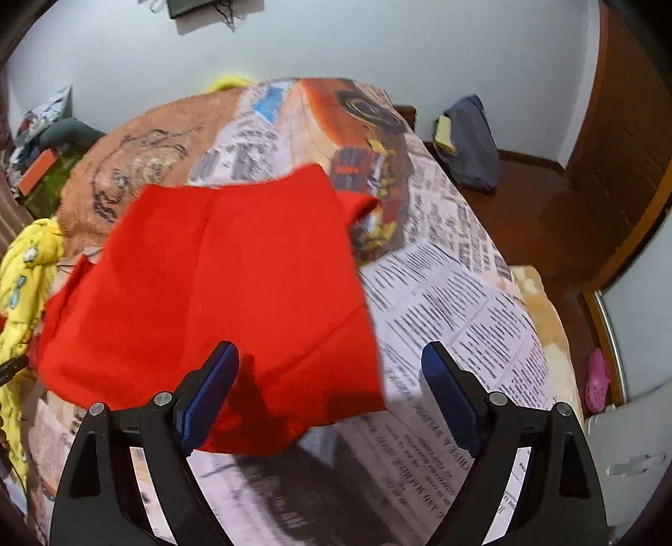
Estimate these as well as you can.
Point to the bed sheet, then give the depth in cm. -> 458,294, 19 centimeters
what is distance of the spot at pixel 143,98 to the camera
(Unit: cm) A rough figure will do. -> approximately 82 centimeters
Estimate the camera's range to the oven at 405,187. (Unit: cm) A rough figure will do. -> not in the image
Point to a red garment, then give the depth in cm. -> 219,290, 16 centimeters
